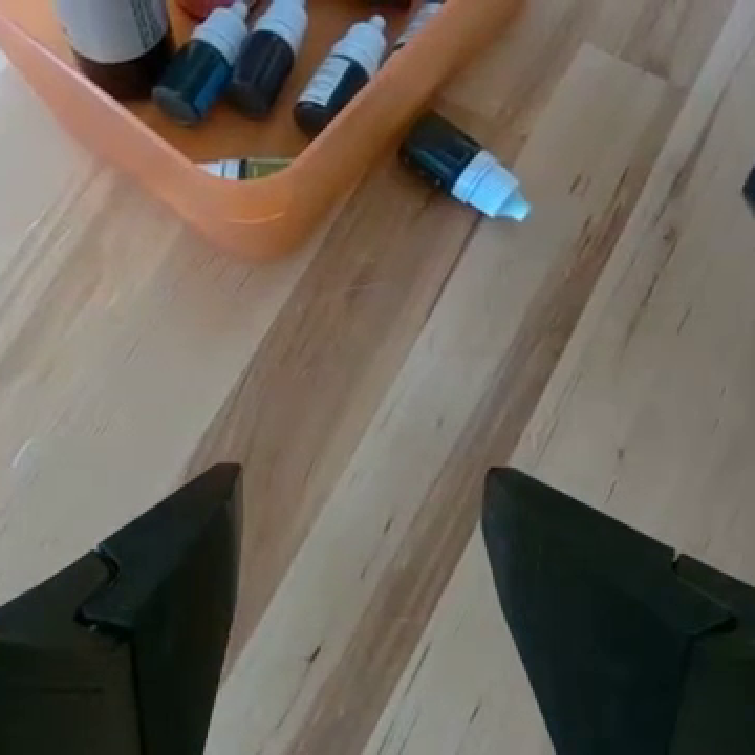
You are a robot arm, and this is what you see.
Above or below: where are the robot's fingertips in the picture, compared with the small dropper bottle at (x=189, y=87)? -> below
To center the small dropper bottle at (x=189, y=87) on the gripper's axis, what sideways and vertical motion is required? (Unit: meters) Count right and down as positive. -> -0.052, -0.072
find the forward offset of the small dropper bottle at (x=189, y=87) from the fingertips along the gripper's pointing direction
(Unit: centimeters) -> 14.9
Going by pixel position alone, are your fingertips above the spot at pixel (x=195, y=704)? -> yes
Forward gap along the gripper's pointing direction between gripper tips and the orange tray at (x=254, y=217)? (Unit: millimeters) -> 97
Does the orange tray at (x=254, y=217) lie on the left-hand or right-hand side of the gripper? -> left
